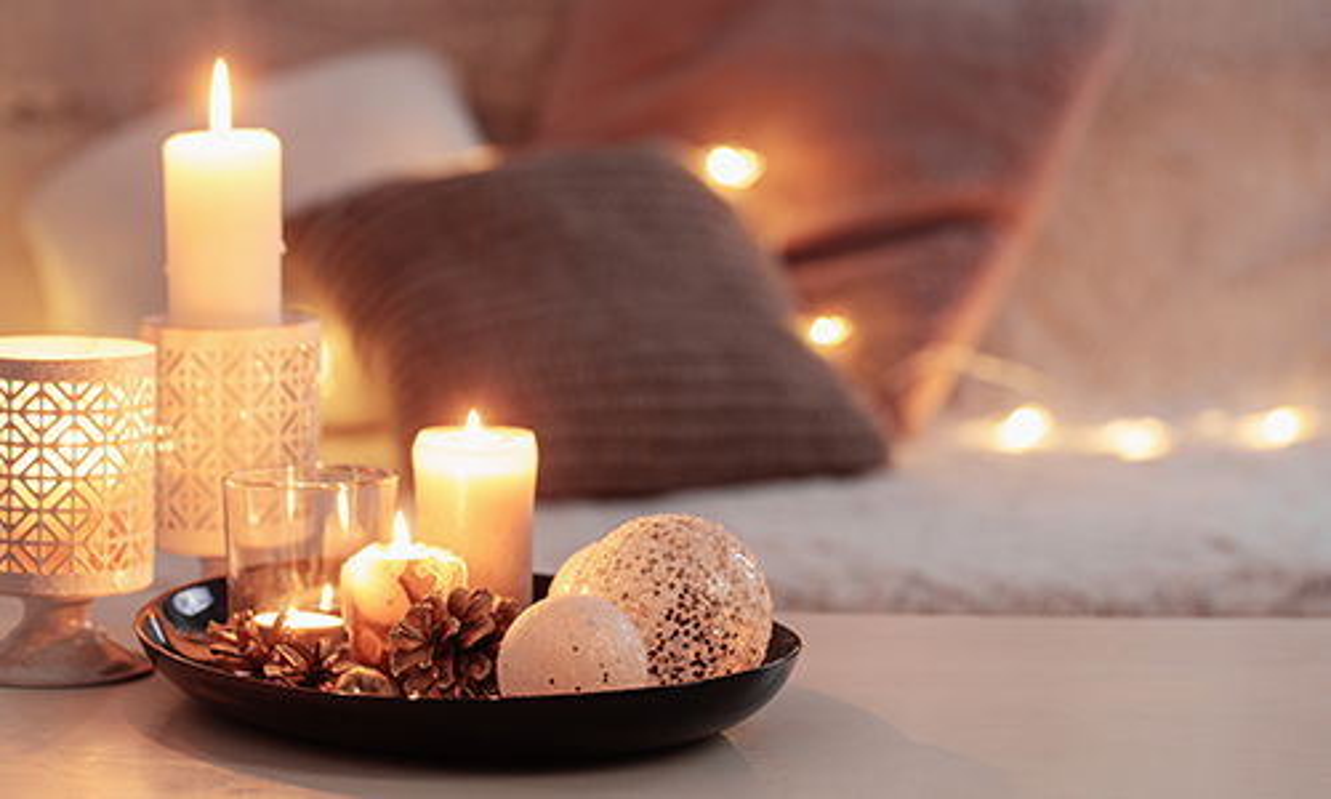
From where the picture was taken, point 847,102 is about 1.868 m away.
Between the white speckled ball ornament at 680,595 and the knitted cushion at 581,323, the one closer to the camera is the white speckled ball ornament.
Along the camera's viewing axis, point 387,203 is 1.640 m out.
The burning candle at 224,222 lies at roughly 1.155 m from the camera.
